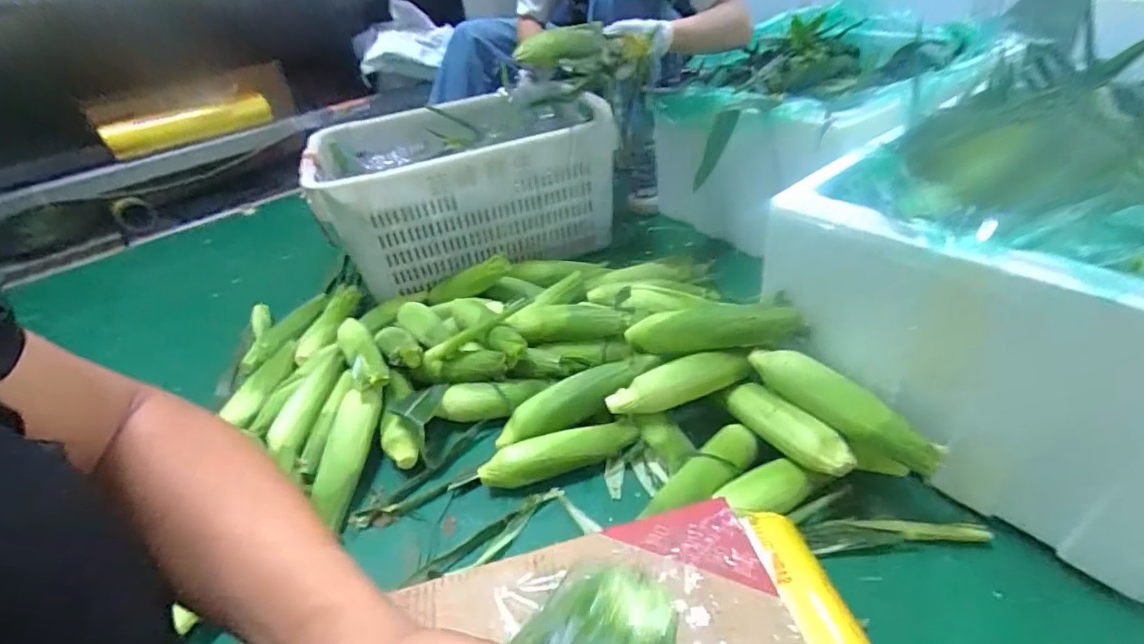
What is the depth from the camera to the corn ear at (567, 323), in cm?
81.9
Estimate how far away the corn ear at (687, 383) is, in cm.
68.8
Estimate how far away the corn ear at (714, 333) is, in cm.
69.4
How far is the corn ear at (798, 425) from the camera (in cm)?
62.8
